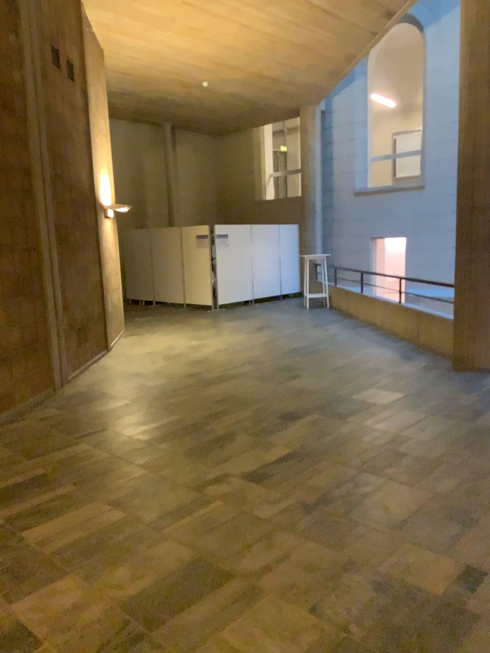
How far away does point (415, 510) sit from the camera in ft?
9.88

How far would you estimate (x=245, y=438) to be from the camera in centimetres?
423

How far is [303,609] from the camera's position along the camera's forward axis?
2.25m

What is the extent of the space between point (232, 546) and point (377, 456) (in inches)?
56.8

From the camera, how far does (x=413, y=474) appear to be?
3455mm

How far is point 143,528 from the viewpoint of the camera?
9.59 ft

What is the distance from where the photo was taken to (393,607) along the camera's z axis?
2.25 meters

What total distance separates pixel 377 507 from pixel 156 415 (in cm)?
237

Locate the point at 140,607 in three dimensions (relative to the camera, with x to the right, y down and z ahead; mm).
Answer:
(-441, 1225, 2295)

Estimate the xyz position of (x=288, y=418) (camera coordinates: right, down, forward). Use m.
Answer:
(0.38, 0.85, 4.66)

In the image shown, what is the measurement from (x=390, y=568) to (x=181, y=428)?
2.35 meters

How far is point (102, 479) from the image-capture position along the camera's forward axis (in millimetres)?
3545

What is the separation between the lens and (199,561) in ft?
8.57

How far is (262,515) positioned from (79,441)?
1.87 m

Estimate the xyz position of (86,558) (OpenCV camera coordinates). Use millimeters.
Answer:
(-774, 1179, 2656)

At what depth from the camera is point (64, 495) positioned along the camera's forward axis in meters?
3.34
